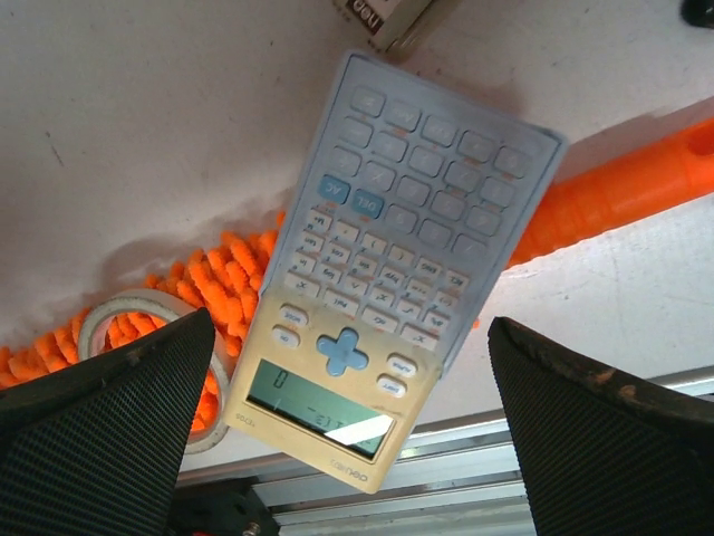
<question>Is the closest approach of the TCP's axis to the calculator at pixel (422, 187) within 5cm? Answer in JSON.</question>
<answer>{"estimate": true}</answer>
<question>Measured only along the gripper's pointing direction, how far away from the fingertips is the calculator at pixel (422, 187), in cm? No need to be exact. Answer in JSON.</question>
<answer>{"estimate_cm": 4}</answer>
